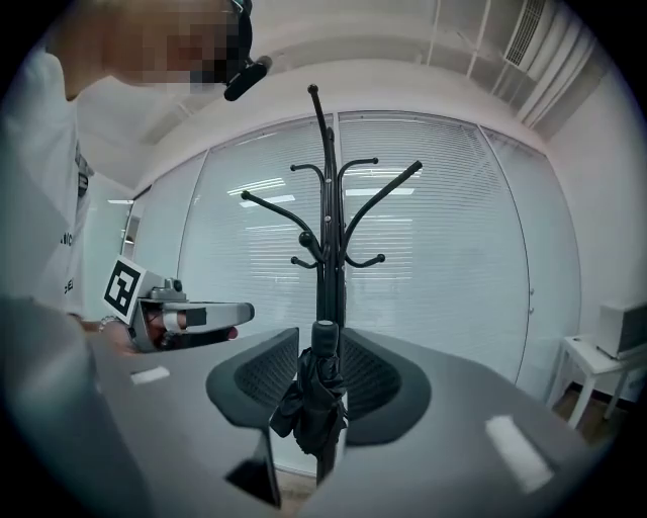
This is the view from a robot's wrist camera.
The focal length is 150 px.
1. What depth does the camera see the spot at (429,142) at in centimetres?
80.9
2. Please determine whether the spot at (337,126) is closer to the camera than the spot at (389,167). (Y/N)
N
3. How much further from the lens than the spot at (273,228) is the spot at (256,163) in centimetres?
14.6
